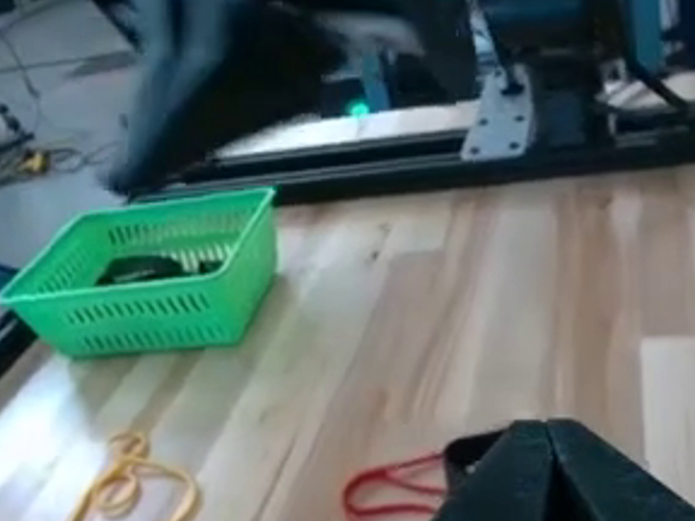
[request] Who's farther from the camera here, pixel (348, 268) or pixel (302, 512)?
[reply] Pixel (348, 268)
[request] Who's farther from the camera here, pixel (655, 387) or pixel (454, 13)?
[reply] Pixel (655, 387)
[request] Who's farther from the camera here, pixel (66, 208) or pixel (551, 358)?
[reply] Pixel (66, 208)
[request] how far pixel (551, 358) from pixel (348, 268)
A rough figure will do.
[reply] 18 cm
